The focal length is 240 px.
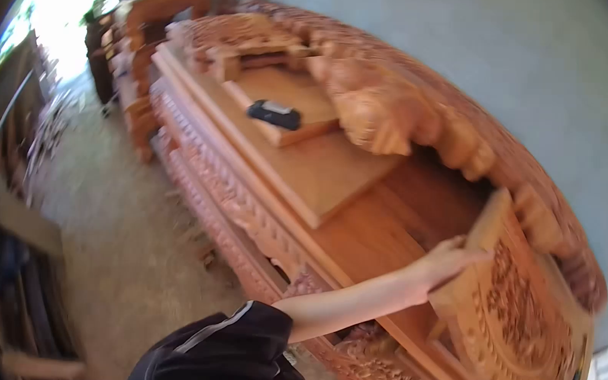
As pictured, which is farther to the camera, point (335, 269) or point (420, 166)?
point (420, 166)

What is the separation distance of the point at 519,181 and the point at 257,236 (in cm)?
68.1

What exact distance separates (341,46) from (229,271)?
5.113ft

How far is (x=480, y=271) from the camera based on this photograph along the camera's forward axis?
0.260 metres

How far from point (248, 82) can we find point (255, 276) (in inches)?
26.18

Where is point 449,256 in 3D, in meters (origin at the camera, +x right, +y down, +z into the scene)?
(0.193, 0.086, 0.259)

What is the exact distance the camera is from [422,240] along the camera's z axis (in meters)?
0.445

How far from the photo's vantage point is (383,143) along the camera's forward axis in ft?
1.251

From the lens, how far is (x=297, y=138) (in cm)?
45.0

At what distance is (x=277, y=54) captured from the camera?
591 millimetres

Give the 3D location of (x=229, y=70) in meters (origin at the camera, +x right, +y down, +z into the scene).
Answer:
(-0.181, -0.288, 0.489)

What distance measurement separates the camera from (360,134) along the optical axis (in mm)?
400

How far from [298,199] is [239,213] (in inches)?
9.35

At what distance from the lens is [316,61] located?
0.499 meters

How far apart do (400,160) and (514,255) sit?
14.23 inches

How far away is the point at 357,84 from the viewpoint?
1.489ft

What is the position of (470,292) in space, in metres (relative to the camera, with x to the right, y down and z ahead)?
(0.228, 0.138, 0.239)

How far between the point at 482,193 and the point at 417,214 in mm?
286

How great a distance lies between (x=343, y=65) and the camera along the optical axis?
461mm
